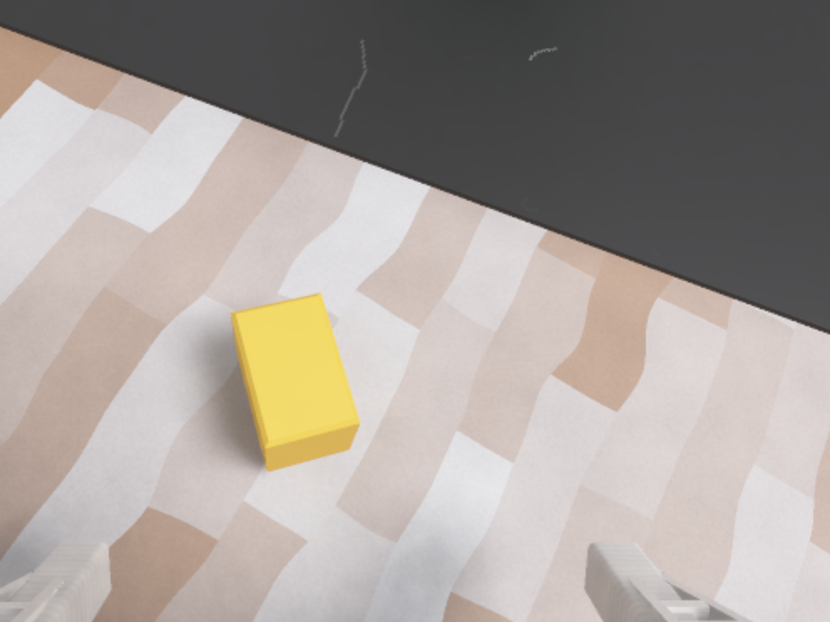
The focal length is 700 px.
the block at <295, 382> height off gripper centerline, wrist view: 2.7 cm up.
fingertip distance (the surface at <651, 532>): 8.4 cm.
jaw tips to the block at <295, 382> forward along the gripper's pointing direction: 2.6 cm.
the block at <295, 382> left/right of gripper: Left.
